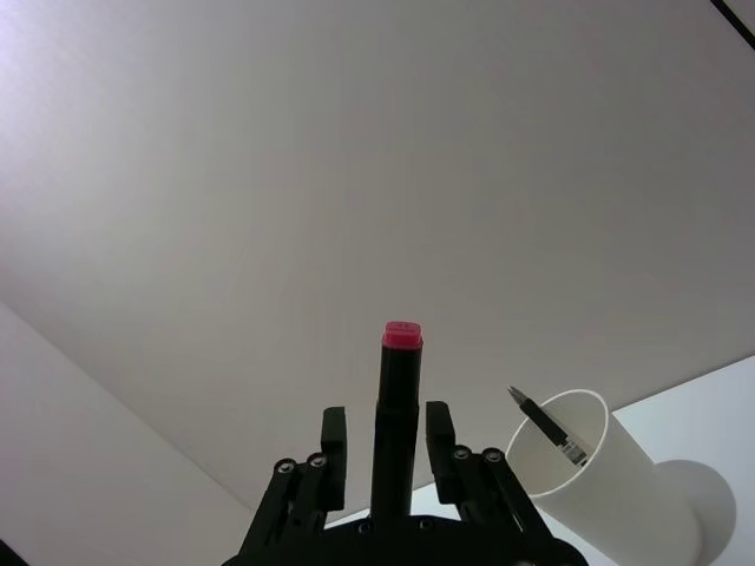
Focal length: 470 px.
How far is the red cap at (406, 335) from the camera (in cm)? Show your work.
Actual size ≈ 1.3 cm
Edges: (384, 334), (421, 337)
Size in the image = sqrt((421 - 384)^2 + (337 - 334)^2) = 37 px
Depth = focal length * actual size / size in the image = 470 * 1.3 / 37 = 16.5 cm
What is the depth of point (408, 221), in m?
0.448
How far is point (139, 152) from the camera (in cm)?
51.5
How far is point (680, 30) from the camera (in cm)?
29.7
